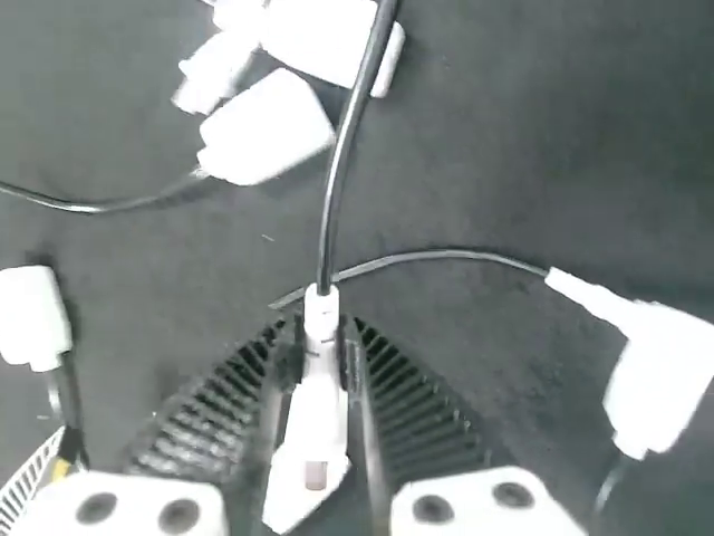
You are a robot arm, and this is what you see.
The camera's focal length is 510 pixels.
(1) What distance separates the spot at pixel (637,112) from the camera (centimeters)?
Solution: 19.2 centimeters
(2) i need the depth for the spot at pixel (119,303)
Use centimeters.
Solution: 27.8 centimeters
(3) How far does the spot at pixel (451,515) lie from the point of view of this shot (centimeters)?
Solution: 7.4 centimeters
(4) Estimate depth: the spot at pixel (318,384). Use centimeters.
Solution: 12.8 centimeters
